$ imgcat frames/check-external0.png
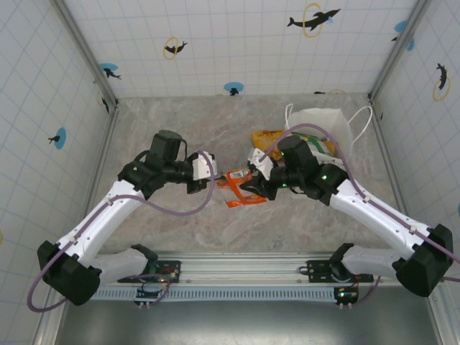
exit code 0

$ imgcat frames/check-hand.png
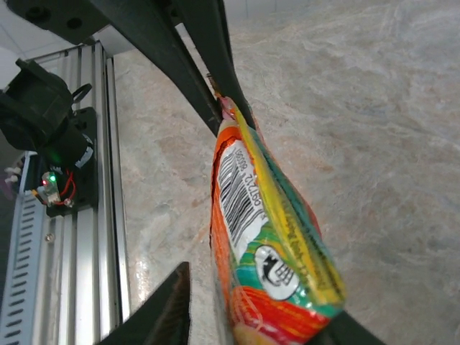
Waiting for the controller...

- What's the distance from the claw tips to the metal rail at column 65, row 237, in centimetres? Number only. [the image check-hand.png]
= 35.7
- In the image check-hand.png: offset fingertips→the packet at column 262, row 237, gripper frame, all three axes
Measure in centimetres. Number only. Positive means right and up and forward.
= 0.5, 3.1, -1.9
